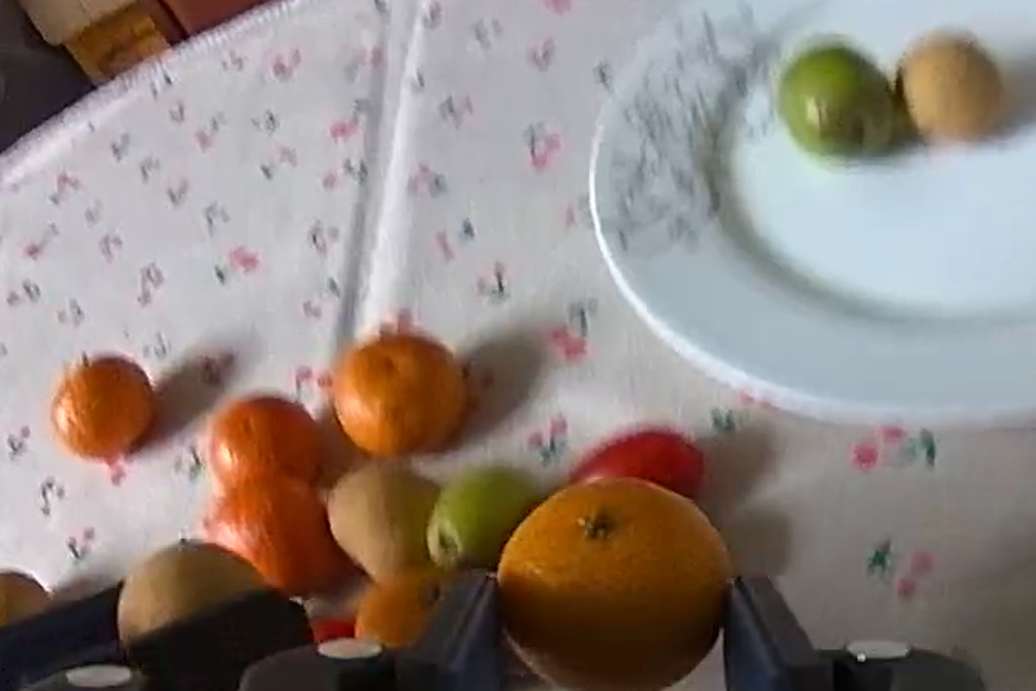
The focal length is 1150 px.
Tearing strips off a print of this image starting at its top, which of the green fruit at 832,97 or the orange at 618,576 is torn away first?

The green fruit.

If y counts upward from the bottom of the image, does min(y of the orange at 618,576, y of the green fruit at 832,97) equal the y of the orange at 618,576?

Yes.

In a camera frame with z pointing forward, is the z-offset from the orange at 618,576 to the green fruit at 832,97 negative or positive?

Positive.

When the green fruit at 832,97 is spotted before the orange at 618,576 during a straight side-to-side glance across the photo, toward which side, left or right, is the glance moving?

Left.

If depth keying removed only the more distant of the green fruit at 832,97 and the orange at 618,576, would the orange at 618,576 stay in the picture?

Yes.

